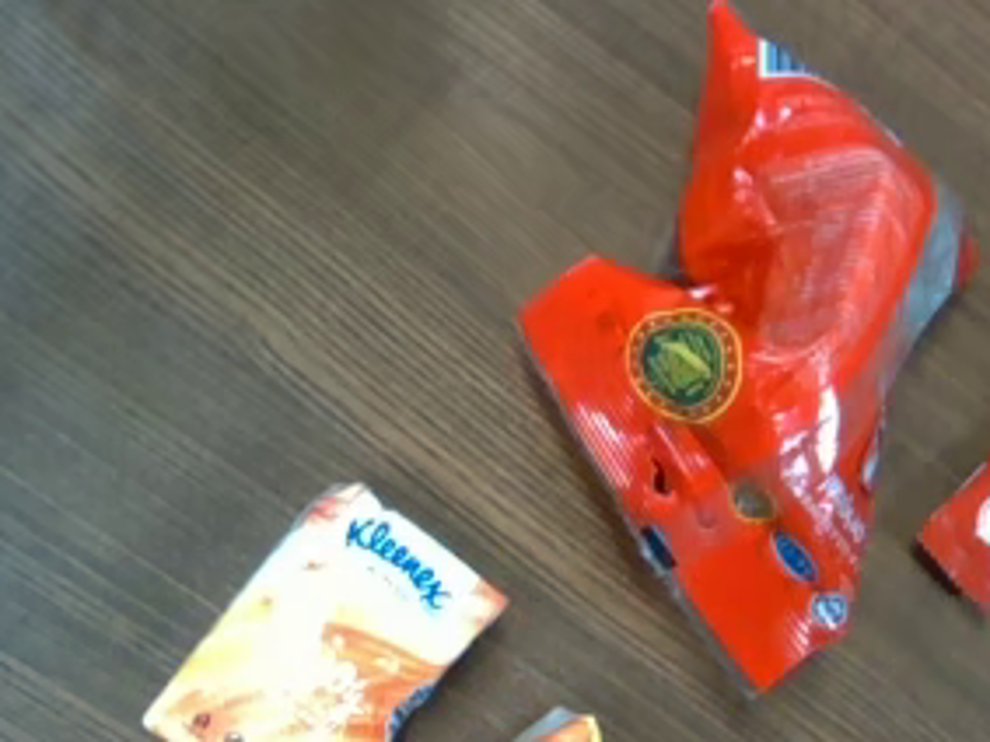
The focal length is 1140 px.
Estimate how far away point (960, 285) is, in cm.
34.4
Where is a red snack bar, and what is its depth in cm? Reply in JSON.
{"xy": [988, 526], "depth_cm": 32.3}
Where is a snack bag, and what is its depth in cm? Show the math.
Pixel: (358, 614)
Edges: (239, 596), (404, 715)
Span in the image = √((404 - 239)² + (715 - 596)²) = 203 px
Real span ≈ 4.6 cm
Depth = focal length × real span / span in the image = 1140 × 4.6 / 203 = 25.8 cm
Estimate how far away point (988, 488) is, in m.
0.325
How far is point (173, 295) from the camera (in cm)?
28.5
